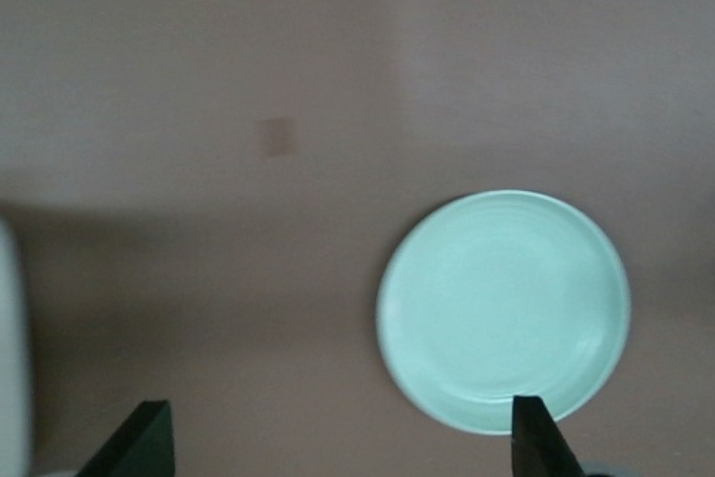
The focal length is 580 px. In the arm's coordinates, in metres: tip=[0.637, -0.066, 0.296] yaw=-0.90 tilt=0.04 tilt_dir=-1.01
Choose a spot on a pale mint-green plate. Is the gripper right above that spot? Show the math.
Pale mint-green plate: at (504, 298)
Going straight down, the gripper lands at: (356, 236)
Error right in the picture ≈ 0.119 m
Error up in the picture ≈ -0.054 m
Picture right, in the arm's axes = (cos(yaw), sin(yaw)) = (cos(-0.90), sin(-0.90)) = (0.622, -0.783)
Picture up, in the arm's axes = (-sin(yaw), cos(yaw)) = (0.783, 0.622)
Move = error right · picture right + error up · picture up = 0.119 · (0.622, -0.783) + (-0.054) · (0.783, 0.622) = (0.032, -0.127) m
Target = tip + move = (0.637, -0.066) + (0.032, -0.127) = (0.669, -0.193) m
Distance to move = √(0.032² + (-0.127)²) = 0.131 m
Lined up (within 0.02 m)? 0.131 ≥ 0.02, so no
